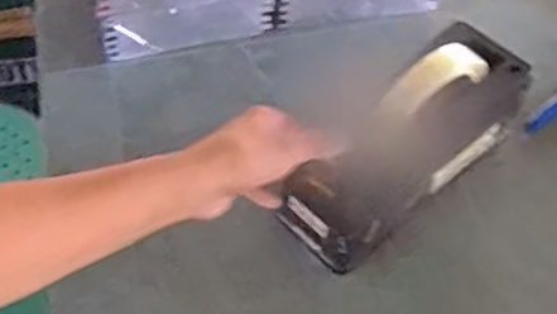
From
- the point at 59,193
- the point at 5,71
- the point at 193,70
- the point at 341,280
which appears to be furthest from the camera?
the point at 5,71

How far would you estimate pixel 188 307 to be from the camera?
1.759ft

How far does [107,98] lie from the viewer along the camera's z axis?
2.279ft

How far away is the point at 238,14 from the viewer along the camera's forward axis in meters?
0.69

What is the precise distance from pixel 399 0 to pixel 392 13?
0.01 meters

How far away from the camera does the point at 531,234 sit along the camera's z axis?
604 mm

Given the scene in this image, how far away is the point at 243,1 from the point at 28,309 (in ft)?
1.47

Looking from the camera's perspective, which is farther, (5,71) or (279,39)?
(5,71)

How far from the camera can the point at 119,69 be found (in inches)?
27.41

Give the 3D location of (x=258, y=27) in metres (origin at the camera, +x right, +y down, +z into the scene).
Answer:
(-0.020, -0.125, 0.715)

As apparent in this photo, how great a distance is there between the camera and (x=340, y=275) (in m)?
0.56

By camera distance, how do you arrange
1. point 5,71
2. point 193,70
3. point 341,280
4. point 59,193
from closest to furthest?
point 59,193 → point 341,280 → point 193,70 → point 5,71

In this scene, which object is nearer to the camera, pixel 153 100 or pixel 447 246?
pixel 447 246

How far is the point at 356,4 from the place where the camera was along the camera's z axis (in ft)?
2.37

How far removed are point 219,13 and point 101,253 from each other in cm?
31.2

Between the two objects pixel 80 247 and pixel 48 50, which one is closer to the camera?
pixel 80 247

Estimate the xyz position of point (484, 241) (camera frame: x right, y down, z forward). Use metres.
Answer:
(0.159, 0.065, 0.595)

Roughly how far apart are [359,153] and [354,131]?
0.64 inches

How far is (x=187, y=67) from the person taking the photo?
2.292 feet

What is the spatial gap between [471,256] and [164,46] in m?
0.33

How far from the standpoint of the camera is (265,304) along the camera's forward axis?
0.54 metres

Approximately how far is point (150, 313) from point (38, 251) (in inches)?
5.21

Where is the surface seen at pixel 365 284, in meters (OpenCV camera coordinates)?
(0.064, 0.095, 0.561)
